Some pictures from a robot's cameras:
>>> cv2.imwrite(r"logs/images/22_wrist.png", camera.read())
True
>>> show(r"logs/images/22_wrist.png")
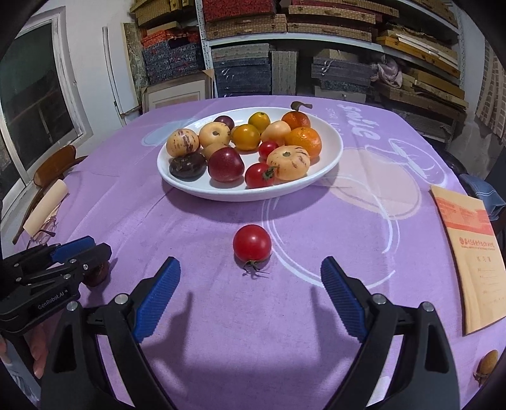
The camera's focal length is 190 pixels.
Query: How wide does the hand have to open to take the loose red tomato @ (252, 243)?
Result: 0.031 m
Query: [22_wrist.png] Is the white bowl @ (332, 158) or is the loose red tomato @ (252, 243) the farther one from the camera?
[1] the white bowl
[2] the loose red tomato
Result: [1]
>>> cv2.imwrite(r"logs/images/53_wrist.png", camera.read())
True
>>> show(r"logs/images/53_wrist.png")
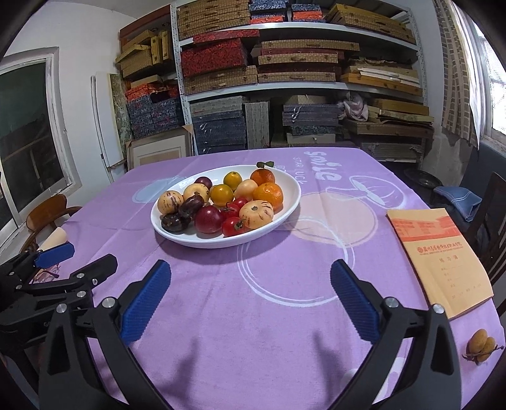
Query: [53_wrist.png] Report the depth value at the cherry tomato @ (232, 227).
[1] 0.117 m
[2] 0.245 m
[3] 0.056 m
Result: [2]
